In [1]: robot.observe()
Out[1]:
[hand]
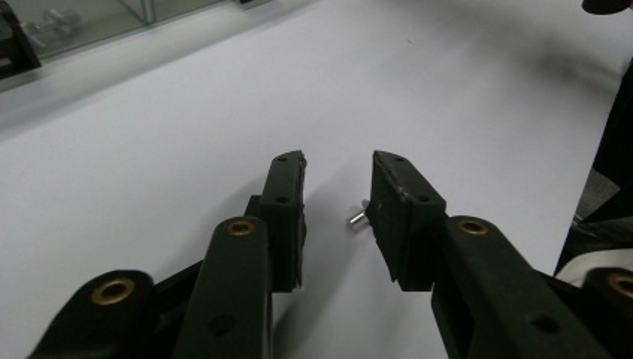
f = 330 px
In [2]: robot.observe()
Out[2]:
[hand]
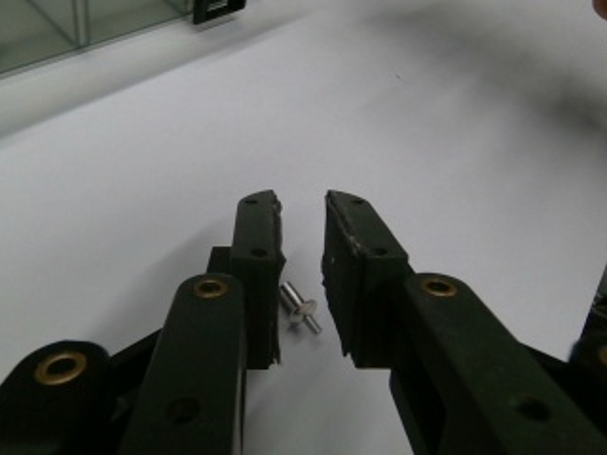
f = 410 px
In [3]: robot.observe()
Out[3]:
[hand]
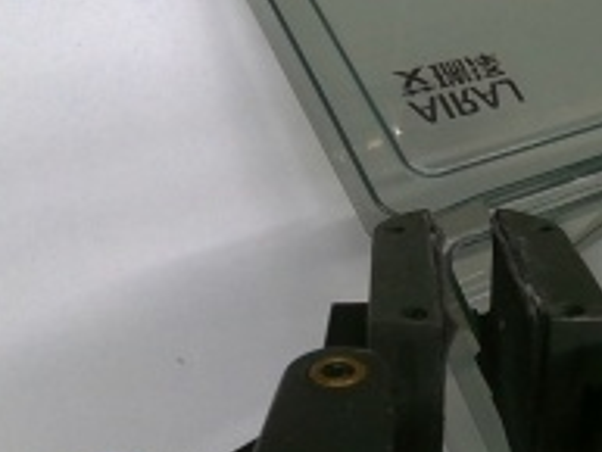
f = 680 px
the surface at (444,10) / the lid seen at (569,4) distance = 36 millimeters.
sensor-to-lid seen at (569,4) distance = 173 millimeters.
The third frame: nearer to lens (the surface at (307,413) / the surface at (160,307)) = The surface at (307,413).
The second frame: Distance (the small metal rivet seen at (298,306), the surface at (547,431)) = 78 millimeters.
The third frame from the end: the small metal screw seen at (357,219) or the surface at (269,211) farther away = The small metal screw seen at (357,219).
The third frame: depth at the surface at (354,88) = 149 millimeters.
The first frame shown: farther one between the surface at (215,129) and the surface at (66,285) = The surface at (215,129).
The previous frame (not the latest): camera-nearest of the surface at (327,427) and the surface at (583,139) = The surface at (327,427).
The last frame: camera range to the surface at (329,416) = 66 millimeters.
